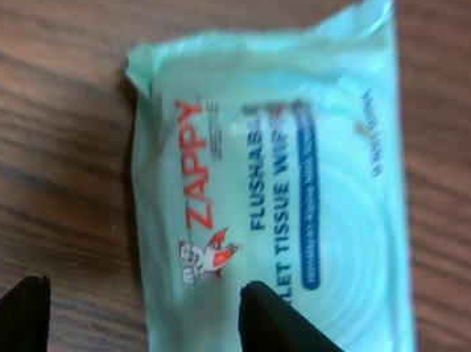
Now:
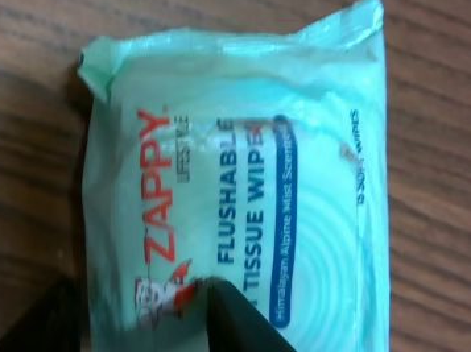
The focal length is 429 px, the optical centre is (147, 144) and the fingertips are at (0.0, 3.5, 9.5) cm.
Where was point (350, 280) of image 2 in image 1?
[373, 244]
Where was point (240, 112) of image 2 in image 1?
[263, 98]
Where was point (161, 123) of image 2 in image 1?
[195, 110]
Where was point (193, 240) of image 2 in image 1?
[228, 210]
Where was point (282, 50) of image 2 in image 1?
[300, 44]
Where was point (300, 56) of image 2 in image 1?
[316, 47]
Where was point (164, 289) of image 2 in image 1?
[204, 252]
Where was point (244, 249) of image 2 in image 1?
[273, 216]
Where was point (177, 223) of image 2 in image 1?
[213, 196]
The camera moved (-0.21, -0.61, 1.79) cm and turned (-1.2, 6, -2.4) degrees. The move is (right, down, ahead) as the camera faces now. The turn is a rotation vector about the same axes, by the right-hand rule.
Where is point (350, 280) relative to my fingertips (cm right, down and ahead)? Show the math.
In image 1: (373, 244)
Lens distortion: small
With the camera's turn undone = (373, 244) rotated by (1.2, -6, 2.4) degrees = (314, 238)
Parallax in y = 238 - 280 = -42 px
Pixels from centre = 238 - 144 = 94 px
Depth = (focal length × move down - pixels from centre × move ahead) / parallax = (429 × (-0.61) - 94 × 1.79) / (-42) = (-261.69 - 168.26) / (-42) = -429.95 / (-42) = 10.2 cm
Right of the camera = (x - centre x) × depth / focal length = (350 - 147) × 10.2 / 429 = 4.8 cm
Down from the camera = (y - centre y) × depth / focal length = (280 - 144) × 10.2 / 429 = 3.2 cm
From the fingertips = (right, down, depth) - fingertips = (4.8, 3.2, 10.2) - (0.0, 3.5, 9.5) = (4.8, -0.3, 0.7) cm
Is that point where the fingertips would close? maybe
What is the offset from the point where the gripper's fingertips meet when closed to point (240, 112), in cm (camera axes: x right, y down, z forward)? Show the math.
In image 1: (263, 98)
Lens distortion: small
With the camera's turn undone = (263, 98) rotated by (1.2, -6, 2.4) degrees = (218, 94)
Parallax in x = 218 - 240 = -22 px
Pixels from centre = 218 - 147 = 71 px
Depth = (focal length × move right - pixels from centre × move ahead) / parallax = (429 × (-0.21) - 71 × 1.79) / (-22) = (-90.09 - 127.09) / (-22) = -217.18 / (-22) = 9.9 cm
Right of the camera = (x - centre x) × depth / focal length = (240 - 147) × 9.9 / 429 = 2.1 cm
Down from the camera = (y - centre y) × depth / focal length = (112 - 144) × 9.9 / 429 = -0.7 cm
From the fingertips = (right, down, depth) - fingertips = (2.1, -0.7, 9.9) - (0.0, 3.5, 9.5) = (2.1, -4.2, 0.4) cm
Is that point where the fingertips would close? no
